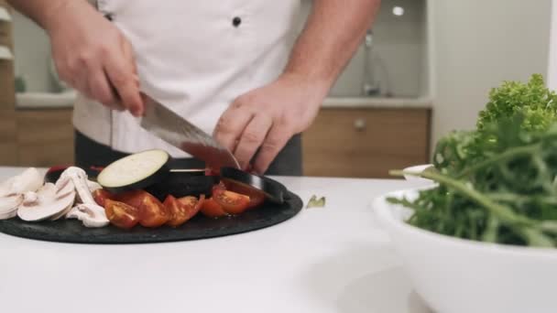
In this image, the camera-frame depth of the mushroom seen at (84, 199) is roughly 1.03 meters.
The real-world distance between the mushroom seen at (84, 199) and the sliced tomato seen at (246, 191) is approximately 0.19 meters.
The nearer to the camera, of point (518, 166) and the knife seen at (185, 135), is point (518, 166).
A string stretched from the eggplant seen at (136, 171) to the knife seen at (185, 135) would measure 0.16 meters.
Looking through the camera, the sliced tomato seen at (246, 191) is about 1.06 meters away.
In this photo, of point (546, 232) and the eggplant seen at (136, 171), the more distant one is the eggplant seen at (136, 171).
